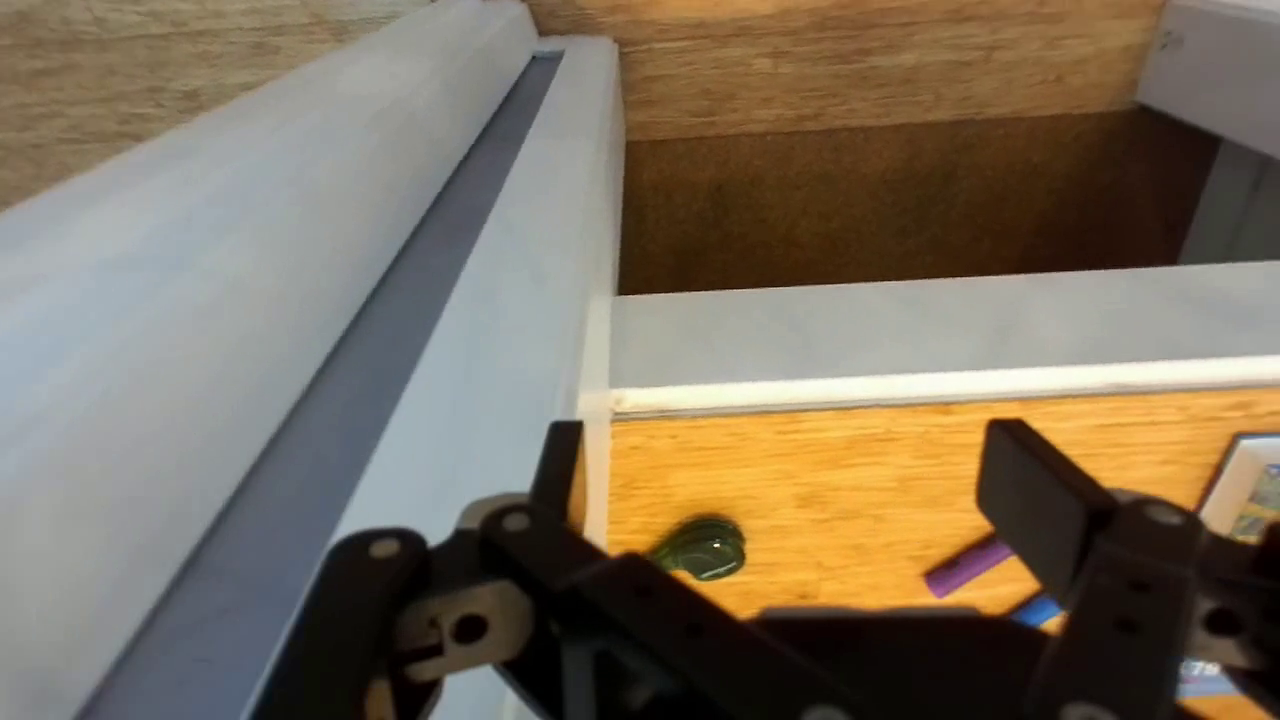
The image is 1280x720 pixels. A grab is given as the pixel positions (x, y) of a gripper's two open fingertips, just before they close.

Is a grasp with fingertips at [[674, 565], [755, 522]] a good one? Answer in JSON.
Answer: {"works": true}

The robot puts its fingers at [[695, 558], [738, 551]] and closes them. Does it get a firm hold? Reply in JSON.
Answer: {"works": false, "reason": "too_narrow"}

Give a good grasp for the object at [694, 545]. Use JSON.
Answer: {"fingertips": [[657, 516], [763, 557]]}

